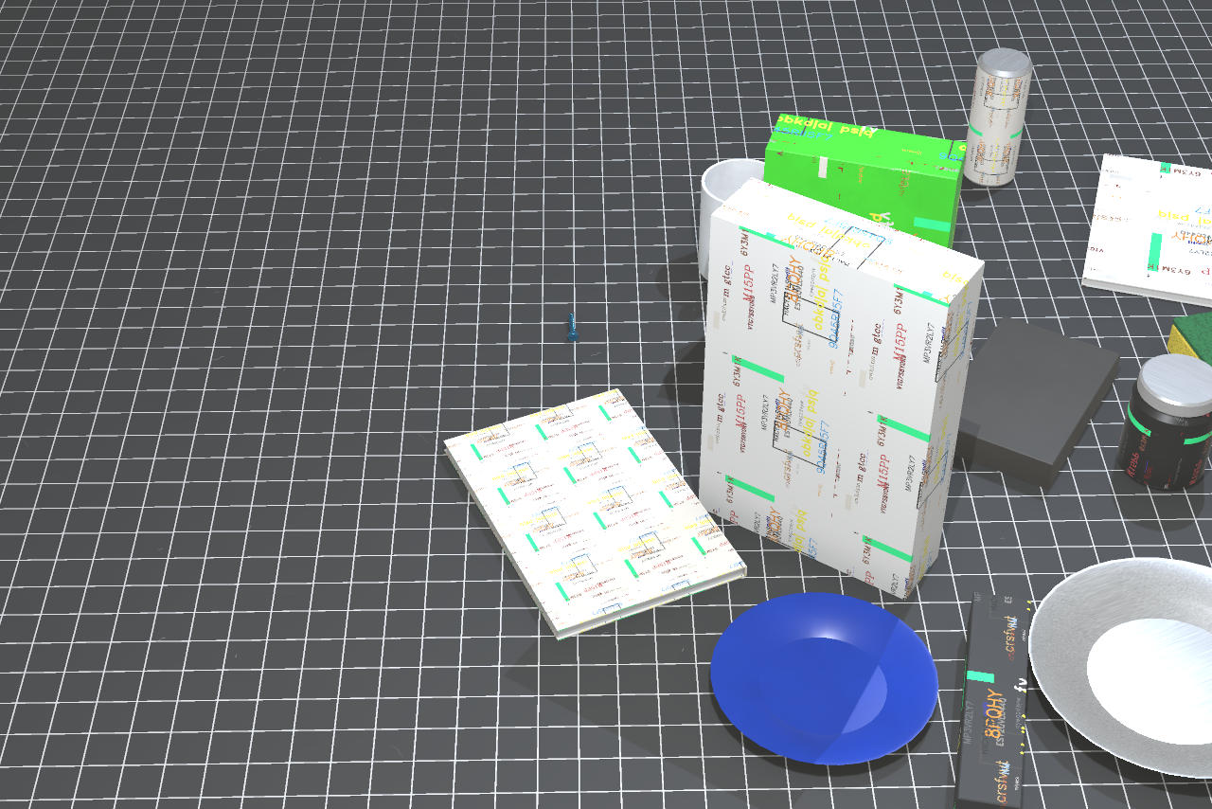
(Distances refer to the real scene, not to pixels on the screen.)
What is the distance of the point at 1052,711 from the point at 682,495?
13.66 inches

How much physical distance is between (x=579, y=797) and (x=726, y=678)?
14.7 cm

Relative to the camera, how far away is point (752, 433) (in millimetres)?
1502

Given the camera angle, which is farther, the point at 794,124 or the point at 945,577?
the point at 794,124

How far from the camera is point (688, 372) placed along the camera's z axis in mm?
1721

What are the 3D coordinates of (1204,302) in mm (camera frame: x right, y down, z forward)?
(559, -95, 1795)

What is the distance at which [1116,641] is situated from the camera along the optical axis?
57.94 inches

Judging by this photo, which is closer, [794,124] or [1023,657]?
[1023,657]

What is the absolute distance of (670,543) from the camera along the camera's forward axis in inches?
60.71

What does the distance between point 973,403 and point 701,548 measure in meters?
0.286

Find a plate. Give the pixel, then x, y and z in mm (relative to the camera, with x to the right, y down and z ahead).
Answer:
(824, 678), at (164, 206, 1444)

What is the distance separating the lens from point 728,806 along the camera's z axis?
1.359m

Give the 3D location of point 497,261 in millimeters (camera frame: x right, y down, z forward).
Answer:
(-104, -137, 1847)

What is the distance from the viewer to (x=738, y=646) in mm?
1457

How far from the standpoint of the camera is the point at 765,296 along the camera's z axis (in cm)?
141.1

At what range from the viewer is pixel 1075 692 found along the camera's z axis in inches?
56.10

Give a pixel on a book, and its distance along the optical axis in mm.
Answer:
[592,512], 1568 mm

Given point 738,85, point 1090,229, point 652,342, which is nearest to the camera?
point 652,342

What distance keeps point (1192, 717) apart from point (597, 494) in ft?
1.626
